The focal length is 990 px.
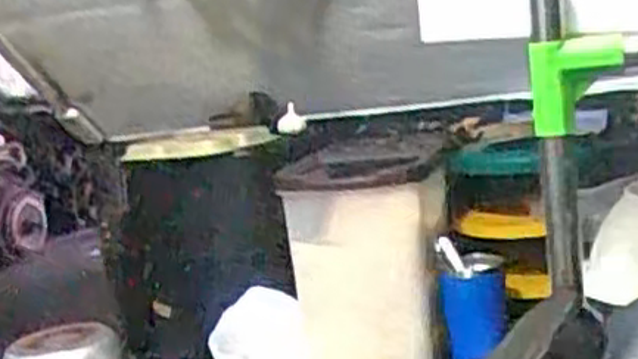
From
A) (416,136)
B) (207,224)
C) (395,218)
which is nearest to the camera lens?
(395,218)

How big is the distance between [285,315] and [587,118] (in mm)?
631

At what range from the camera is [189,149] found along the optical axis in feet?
5.093

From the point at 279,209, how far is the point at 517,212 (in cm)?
35.5

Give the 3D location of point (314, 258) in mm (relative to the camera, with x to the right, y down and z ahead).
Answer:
(-6, 111, 1395)

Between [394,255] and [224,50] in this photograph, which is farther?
[224,50]

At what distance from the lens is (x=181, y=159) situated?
1552mm

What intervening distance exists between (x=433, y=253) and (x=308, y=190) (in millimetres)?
196

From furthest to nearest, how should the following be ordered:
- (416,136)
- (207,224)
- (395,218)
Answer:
(416,136), (207,224), (395,218)

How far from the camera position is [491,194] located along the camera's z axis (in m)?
1.477

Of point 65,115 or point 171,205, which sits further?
point 65,115

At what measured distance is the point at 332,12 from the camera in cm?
149.0

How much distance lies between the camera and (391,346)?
1369mm

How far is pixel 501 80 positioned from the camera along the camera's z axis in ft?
5.150

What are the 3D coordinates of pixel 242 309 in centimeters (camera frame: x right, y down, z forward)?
(-11.4, 19.5, 147.7)

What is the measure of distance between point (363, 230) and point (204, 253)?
0.285 meters

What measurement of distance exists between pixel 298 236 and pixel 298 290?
0.255 feet

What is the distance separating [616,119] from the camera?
1.682 meters

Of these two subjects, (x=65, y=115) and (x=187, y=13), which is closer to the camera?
(x=187, y=13)

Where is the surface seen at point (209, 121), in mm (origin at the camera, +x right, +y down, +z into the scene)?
(-191, -102, 1735)

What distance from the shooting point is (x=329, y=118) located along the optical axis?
68.17 inches

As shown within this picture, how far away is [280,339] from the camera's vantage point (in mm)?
1432

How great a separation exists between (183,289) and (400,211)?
388mm
